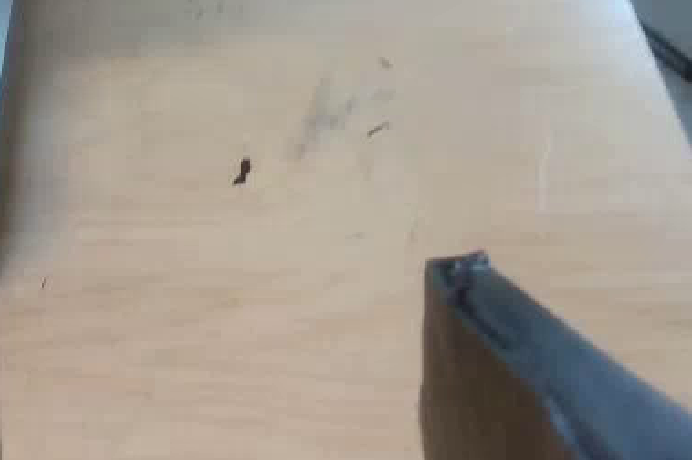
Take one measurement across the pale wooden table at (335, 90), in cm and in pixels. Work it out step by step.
True span ≈ 25.9 cm
Endpoints: (11, 108), (653, 73)
Span in the image = √((653 - 11)² + (108 - 73)²) = 643 px
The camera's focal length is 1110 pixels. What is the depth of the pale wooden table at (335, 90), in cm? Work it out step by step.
Depth = focal length × true span / span in the image = 1110 × 25.9 / 643 = 44.7 cm
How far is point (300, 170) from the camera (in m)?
0.428
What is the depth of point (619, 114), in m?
0.424
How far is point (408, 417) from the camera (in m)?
0.353
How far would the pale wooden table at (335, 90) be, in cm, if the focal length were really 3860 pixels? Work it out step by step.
Depth = focal length × true span / span in the image = 3860 × 25.9 / 643 = 155.5 cm
